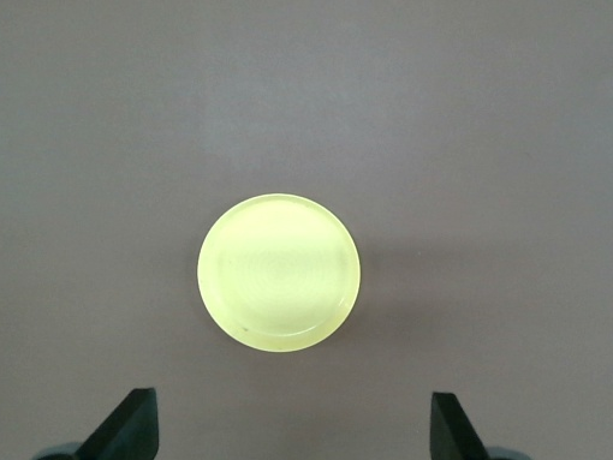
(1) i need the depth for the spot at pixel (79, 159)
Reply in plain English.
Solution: 540 millimeters from the camera.
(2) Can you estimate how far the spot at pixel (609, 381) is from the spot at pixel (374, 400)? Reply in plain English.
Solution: roughly 296 millimeters
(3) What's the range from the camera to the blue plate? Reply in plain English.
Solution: I can't see the blue plate here.
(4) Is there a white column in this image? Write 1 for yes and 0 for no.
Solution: 0
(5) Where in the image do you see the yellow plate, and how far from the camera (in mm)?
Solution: (279, 272), 550 millimeters
